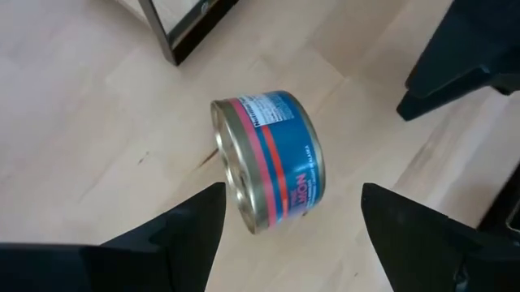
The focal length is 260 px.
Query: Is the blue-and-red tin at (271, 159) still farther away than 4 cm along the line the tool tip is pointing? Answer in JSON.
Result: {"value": false}
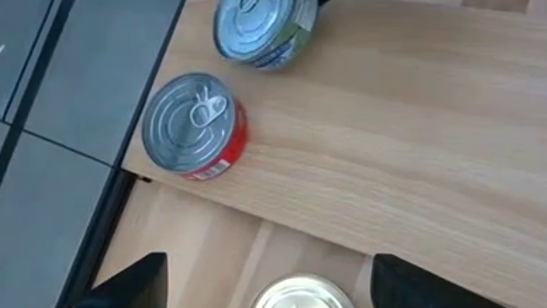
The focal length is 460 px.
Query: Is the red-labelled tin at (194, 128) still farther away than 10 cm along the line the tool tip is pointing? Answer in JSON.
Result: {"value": true}
